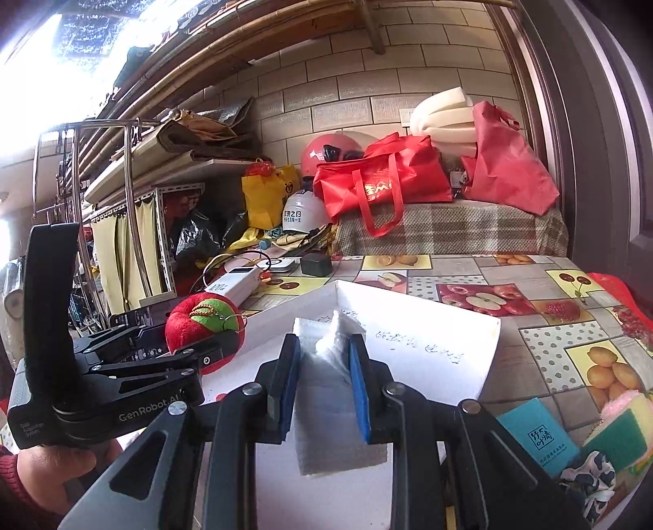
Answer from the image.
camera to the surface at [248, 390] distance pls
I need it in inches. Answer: Approximately 2.9 inches.
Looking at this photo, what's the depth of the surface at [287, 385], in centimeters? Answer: Approximately 7.9 centimeters.
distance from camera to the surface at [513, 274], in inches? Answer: Approximately 15.9 inches.
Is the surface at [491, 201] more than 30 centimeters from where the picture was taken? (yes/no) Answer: Yes.
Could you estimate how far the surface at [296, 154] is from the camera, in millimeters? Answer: Approximately 1072 millimeters.
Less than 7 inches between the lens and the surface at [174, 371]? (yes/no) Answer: Yes.
